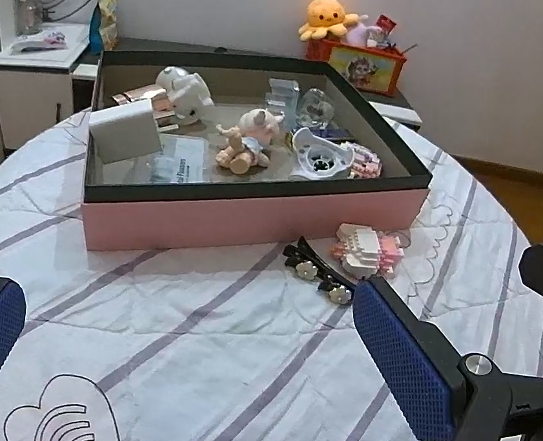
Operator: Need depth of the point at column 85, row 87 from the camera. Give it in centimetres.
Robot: 109.2 centimetres
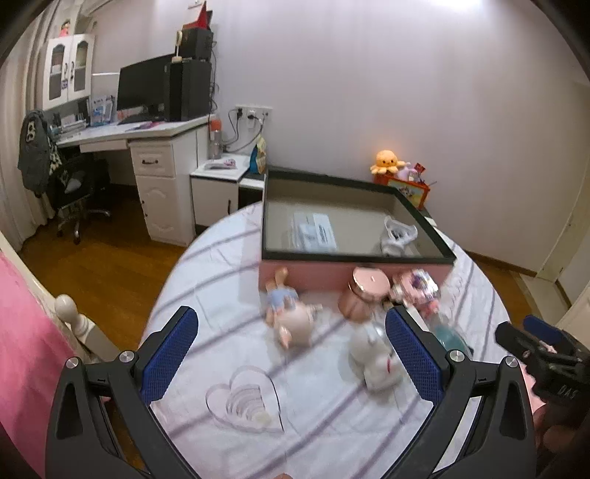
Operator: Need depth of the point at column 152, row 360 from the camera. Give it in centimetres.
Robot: 6.3 centimetres
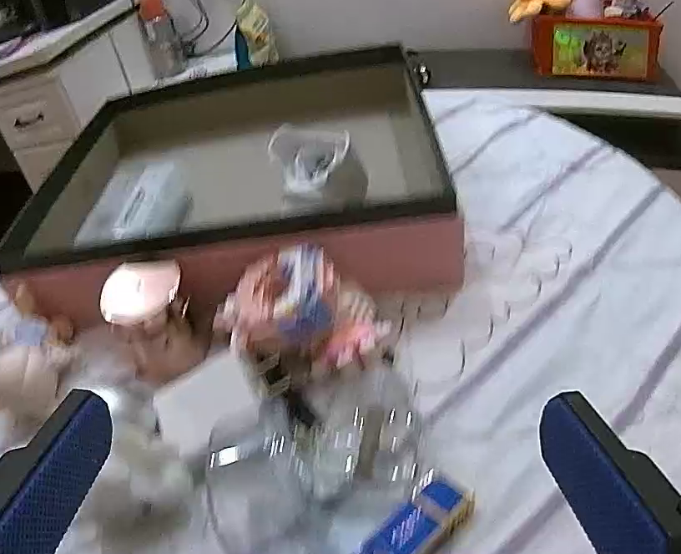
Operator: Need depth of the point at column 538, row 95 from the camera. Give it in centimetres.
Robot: 106.3 centimetres
